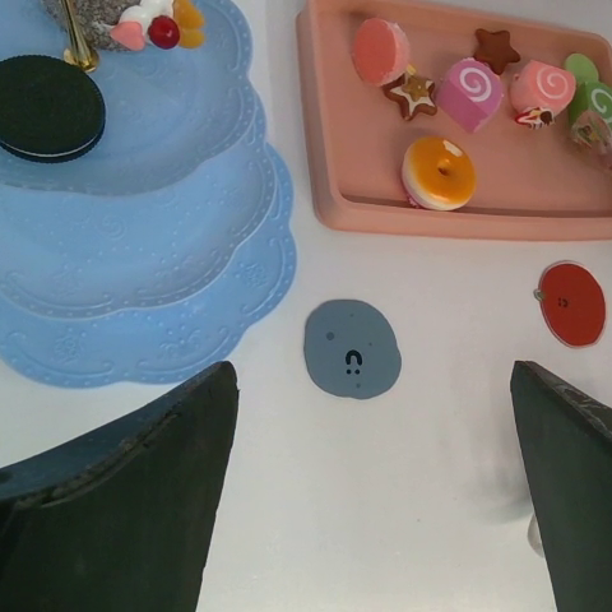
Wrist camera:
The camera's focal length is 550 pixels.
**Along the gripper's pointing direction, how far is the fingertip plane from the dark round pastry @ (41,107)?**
Moving straight along its axis, the tool tip reaches the level of the dark round pastry @ (41,107) after 12.4 cm.

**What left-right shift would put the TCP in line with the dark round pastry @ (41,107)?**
To line the gripper up with the dark round pastry @ (41,107), it needs to move 13.7 cm left.

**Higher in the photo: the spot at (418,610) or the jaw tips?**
The jaw tips are higher in the photo.

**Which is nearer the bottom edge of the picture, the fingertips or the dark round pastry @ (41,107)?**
The fingertips are closer to the bottom edge than the dark round pastry @ (41,107).

